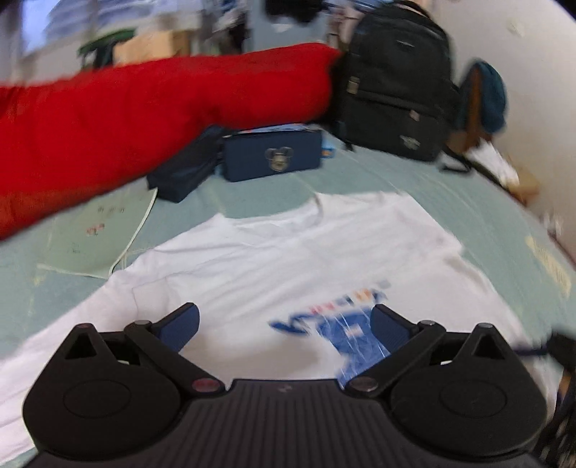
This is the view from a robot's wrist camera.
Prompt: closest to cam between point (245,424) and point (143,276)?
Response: point (245,424)

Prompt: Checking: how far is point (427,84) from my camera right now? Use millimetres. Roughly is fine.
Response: 517 mm

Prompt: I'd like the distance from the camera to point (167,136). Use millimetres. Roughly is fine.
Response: 467 mm

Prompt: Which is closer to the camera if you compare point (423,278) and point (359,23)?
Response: point (423,278)

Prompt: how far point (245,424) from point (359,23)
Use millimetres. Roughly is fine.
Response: 771 mm

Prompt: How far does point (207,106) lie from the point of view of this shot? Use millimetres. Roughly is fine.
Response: 497 mm

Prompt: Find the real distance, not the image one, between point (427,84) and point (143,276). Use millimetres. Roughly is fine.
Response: 718 mm

